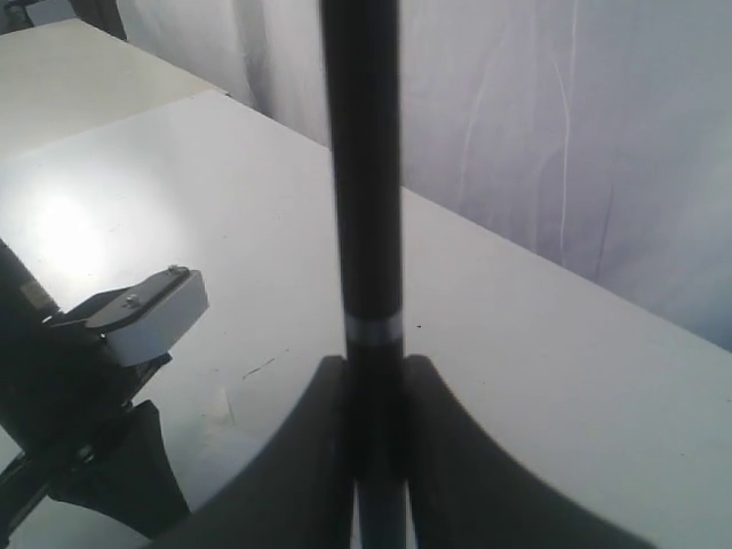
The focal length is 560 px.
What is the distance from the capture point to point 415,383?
10.2 cm

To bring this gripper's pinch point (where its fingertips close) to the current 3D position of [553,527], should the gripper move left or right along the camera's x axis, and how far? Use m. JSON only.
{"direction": "right", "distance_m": 0.018}

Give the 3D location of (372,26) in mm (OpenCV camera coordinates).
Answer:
(1, -29, 74)

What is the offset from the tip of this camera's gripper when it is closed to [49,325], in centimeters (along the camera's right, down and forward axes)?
(-16.1, 0.5, 16.8)

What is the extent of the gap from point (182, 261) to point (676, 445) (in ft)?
1.513

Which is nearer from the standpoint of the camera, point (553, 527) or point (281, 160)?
point (553, 527)

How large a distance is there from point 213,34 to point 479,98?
0.879 metres

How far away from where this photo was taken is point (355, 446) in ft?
0.334

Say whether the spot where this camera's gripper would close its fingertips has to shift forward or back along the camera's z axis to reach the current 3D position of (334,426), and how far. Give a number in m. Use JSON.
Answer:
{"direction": "back", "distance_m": 0.030}

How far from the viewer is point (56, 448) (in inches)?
11.15

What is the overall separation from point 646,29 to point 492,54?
0.559ft

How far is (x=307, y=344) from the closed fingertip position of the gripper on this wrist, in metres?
0.339

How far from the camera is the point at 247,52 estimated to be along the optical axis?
3.768 feet

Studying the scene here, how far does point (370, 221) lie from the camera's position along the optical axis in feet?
0.275

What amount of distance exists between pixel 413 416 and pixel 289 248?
0.487 meters

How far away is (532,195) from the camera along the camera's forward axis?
59.9 centimetres

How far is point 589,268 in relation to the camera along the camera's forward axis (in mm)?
570

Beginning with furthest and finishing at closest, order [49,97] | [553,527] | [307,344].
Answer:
1. [49,97]
2. [307,344]
3. [553,527]

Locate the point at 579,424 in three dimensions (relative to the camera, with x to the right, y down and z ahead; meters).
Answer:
(0.134, 0.110, 0.356)

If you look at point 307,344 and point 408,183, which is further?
point 408,183

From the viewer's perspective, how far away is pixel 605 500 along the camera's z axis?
0.315 m

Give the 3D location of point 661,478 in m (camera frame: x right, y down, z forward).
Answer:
(0.167, 0.129, 0.320)

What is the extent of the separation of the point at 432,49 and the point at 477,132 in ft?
0.358

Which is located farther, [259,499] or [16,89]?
[16,89]

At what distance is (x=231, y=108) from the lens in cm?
96.5

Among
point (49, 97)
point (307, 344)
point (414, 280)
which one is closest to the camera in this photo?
point (307, 344)

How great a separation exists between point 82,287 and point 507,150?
46.2 cm
